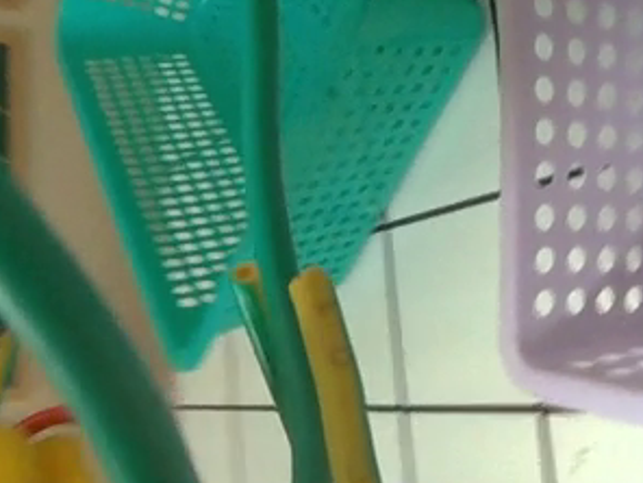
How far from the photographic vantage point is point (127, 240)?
1.709 ft

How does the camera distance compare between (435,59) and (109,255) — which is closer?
(435,59)

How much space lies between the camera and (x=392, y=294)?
476 mm

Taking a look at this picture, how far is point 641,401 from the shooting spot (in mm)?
245

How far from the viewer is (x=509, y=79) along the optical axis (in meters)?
0.289

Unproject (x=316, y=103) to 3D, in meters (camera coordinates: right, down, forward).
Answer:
(-0.002, -0.056, 0.348)

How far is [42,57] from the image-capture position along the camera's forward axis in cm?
78.9

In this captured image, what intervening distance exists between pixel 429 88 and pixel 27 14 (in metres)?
0.514

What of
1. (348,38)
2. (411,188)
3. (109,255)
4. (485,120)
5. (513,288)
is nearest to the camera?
(513,288)

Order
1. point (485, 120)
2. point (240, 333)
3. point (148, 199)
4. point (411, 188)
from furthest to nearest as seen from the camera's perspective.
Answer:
point (240, 333), point (148, 199), point (411, 188), point (485, 120)

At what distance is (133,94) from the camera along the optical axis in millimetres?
622

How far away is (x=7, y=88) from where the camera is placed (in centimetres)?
76.8

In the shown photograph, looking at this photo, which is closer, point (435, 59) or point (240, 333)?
point (435, 59)

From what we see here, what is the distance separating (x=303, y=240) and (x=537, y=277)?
0.168m

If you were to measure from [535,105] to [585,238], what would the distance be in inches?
2.01

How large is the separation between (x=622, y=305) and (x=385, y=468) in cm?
21.3

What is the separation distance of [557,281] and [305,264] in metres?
0.181

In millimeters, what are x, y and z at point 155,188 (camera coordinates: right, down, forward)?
(-108, -35, 557)

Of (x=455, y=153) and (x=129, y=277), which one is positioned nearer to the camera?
(x=455, y=153)

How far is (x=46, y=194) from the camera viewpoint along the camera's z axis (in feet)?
2.528

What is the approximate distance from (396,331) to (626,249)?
7.05 inches

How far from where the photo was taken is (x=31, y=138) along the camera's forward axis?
2.533 feet

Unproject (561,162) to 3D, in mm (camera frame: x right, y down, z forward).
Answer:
(84, -28, 298)
